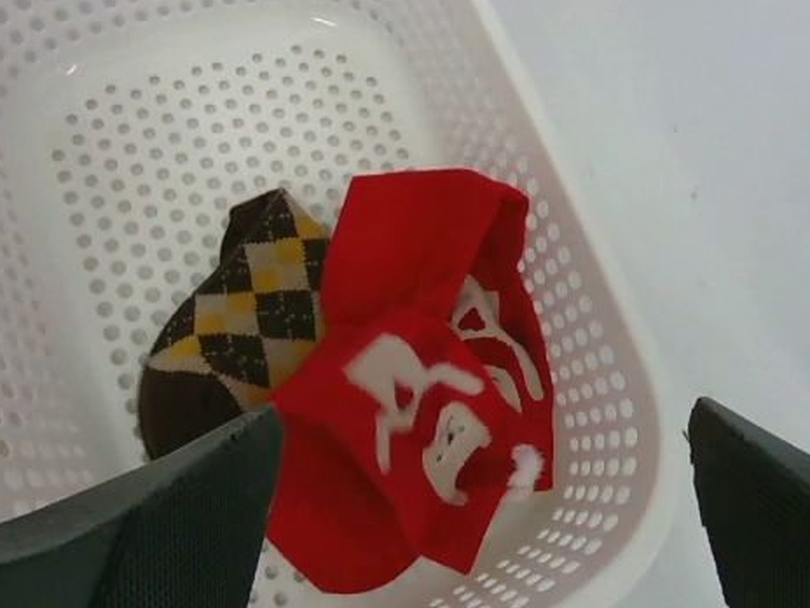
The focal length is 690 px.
To put the white basket @ 135,70 at the brown-and-cream diamond-checkered sock @ 243,332, which way in the frame must it move? Answer with up or down.
down

Left or right: in which direction does the white basket @ 135,70 need to move to be horizontally centred, with the camera kept still?
right

Hey, can you tell whether the gripper is left or right of the brown-and-cream diamond-checkered sock @ 243,332 in this picture?
right

If we drive the gripper forward 400 mm, do the fingertips stop short of the point where they'd be even with the white basket @ 135,70? (yes/no)
no

